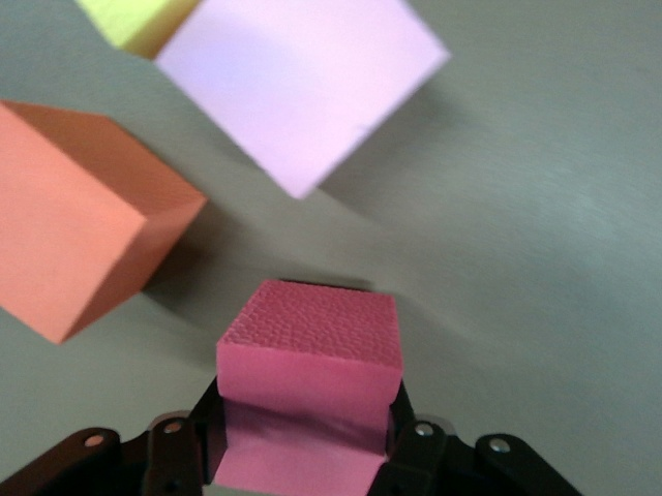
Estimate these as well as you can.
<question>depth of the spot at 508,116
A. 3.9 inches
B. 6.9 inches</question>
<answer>B. 6.9 inches</answer>
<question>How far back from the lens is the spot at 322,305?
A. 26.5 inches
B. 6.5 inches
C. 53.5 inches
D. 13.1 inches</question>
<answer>B. 6.5 inches</answer>
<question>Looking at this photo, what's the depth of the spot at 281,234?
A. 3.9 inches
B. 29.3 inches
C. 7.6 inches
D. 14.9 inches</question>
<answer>C. 7.6 inches</answer>
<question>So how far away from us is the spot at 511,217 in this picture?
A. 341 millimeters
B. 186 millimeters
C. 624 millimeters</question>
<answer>B. 186 millimeters</answer>
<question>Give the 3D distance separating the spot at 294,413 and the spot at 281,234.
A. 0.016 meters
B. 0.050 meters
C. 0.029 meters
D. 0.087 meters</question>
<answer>D. 0.087 meters</answer>
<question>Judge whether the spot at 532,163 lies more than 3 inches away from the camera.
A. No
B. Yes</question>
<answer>B. Yes</answer>
